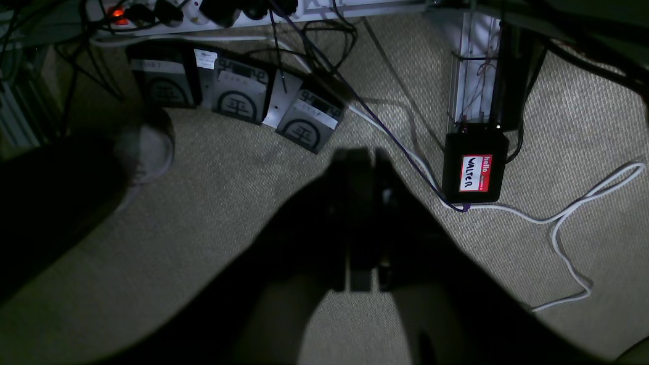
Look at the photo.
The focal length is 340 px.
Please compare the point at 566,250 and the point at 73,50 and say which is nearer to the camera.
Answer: The point at 73,50.
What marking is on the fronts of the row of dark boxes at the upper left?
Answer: A symbol inside a circle
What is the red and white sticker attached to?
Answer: A small black box
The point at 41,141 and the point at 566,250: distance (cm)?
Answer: 107.4 cm.
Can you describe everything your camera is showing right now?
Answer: I'm looking down at a grey-brown textured floor, with my dark, blurry gripper reaching in from the bottom. Near the top left is a row of dark boxes with round symbols on them, below a cluster of plugs and cables, and a shoe is visible at the left. On the right, a black box with a name sticker sits by a metal rail, and a pale cable winds across the floor.
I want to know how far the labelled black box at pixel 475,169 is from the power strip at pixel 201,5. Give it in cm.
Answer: 46.0 cm.
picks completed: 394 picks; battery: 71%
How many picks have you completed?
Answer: I have completed 394 picks.
